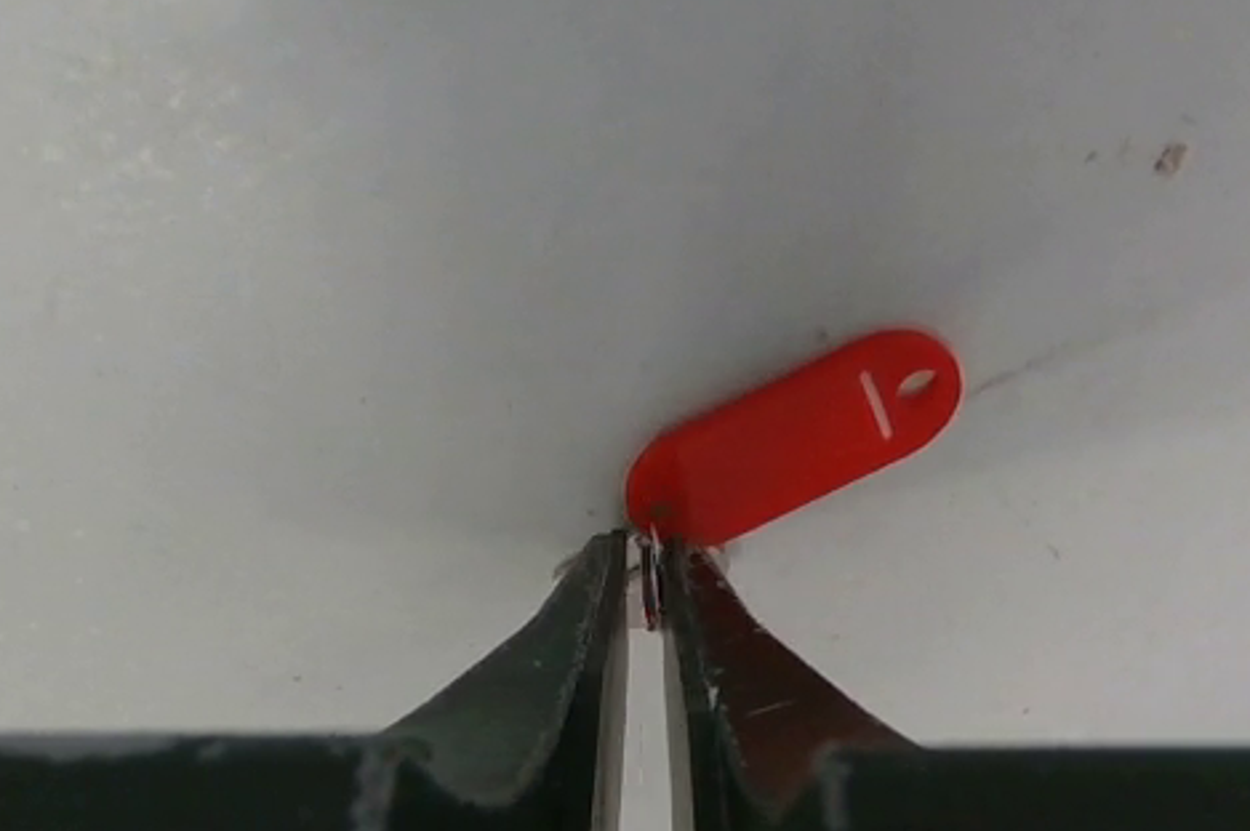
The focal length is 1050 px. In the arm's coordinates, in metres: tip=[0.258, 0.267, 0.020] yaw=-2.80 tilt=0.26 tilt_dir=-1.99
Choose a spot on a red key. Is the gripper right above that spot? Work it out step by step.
Red key: pixel (726, 472)
Going straight down, the gripper lands at: (641, 542)
Error right in the picture ≈ 0.012 m
Error up in the picture ≈ 0.013 m
Picture right, in the arm's axes = (cos(yaw), sin(yaw)) = (cos(-2.80), sin(-2.80)) = (-0.942, -0.335)
Picture up, in the arm's axes = (-sin(yaw), cos(yaw)) = (0.335, -0.942)
Move = error right × picture right + error up × picture up = 0.012 × (-0.942, -0.335) + 0.013 × (0.335, -0.942) = (-0.007, -0.016) m
Target = tip + move = (0.258, 0.267) + (-0.007, -0.016) = (0.251, 0.251) m
Distance to move = √((-0.007)² + (-0.016)²) = 0.017 m
Lined up (within 0.02 m)? 0.017 < 0.02, so yes
